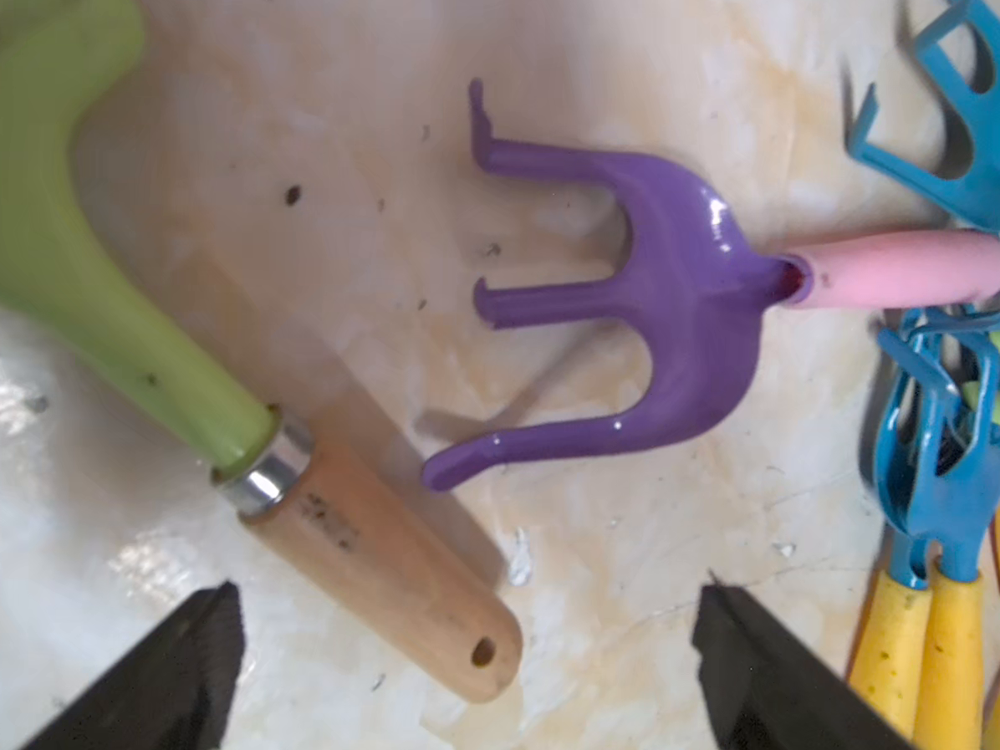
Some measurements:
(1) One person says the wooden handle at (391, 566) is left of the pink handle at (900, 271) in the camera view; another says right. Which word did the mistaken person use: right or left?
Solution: Right.
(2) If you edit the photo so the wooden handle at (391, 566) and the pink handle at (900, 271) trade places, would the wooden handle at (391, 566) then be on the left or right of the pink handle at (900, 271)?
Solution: Right.
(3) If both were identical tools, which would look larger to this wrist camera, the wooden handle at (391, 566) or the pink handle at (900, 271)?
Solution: The wooden handle.
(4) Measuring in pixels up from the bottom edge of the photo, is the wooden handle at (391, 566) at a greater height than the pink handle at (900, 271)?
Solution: No.
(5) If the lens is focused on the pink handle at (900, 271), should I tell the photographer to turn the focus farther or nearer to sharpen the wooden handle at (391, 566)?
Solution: Nearer.
